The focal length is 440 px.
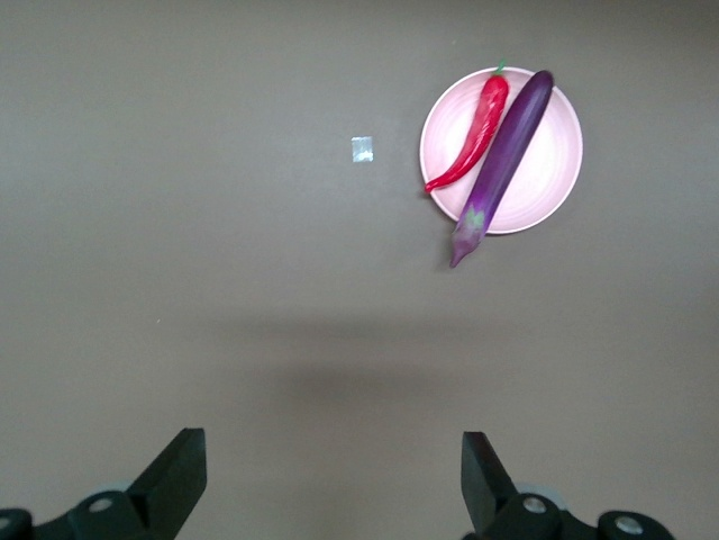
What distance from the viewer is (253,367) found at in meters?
0.581

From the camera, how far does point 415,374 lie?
58.1 centimetres

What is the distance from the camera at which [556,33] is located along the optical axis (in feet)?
1.744

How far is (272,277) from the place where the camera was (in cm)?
56.7

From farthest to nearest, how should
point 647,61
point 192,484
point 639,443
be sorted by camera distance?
point 639,443 > point 647,61 > point 192,484

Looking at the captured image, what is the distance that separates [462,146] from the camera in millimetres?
540

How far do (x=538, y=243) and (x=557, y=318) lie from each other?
0.103m

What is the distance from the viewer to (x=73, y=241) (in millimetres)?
564

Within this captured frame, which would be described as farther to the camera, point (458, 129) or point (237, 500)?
point (237, 500)

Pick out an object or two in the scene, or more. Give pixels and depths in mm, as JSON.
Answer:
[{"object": "small pale scrap", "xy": [361, 150], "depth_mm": 549}, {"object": "pink plate", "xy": [556, 186], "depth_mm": 537}]

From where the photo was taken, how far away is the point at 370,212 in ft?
1.829

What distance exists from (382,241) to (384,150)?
0.115m

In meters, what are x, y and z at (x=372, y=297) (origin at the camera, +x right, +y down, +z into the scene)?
(0.012, 0.030, 0.570)

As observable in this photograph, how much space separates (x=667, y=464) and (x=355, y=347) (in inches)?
18.06

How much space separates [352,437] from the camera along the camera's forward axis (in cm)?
59.1

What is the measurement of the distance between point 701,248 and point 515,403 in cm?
31.3

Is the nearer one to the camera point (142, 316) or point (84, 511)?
point (84, 511)

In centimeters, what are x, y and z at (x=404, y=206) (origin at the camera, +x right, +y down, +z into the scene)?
(5.4, -8.7, 55.7)
